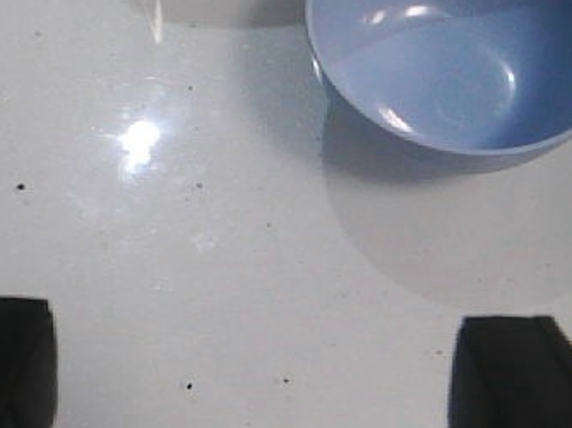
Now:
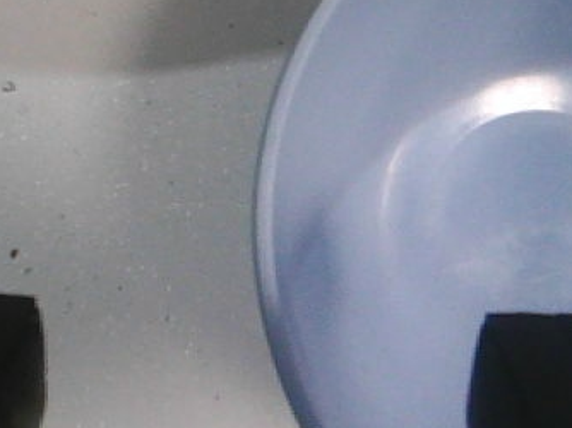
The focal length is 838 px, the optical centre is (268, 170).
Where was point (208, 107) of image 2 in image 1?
[279, 35]
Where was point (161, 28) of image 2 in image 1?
[258, 5]
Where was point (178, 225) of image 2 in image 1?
[264, 81]
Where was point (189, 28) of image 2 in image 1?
[271, 5]
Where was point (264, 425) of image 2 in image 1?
[304, 164]
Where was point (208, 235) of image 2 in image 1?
[278, 86]
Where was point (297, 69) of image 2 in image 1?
out of view
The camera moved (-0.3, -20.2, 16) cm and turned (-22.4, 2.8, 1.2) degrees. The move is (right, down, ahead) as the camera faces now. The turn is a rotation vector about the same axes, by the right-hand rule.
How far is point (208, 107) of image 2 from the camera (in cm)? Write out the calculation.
Match in image 1: (279, 35)
Lens distortion: small
Corrected for the turn = (279, 35) rotated by (22.4, -2.8, -1.2) degrees = (229, -345)
Shift in y = -345 - 107 = -452 px
Pixels from centre = -345 - 170 = -515 px
Depth = (focal length * move down - pixels from centre * move ahead) / shift = (838 * (-20.2) - (-515) * 16) / (-452) = (-16927.6 - (-8240)) / (-452) = -8687.6 / (-452) = 19.2 cm
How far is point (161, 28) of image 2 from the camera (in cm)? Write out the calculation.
Match in image 1: (258, 5)
Lens distortion: small
Corrected for the turn = (258, 5) rotated by (22.4, -2.8, -1.2) degrees = (203, -386)
Shift in y = -386 - 28 = -414 px
Pixels from centre = -386 - 170 = -556 px
Depth = (focal length * move down - pixels from centre * move ahead) / shift = (838 * (-20.2) - (-556) * 16) / (-414) = (-16927.6 - (-8896)) / (-414) = -8031.6 / (-414) = 19.4 cm
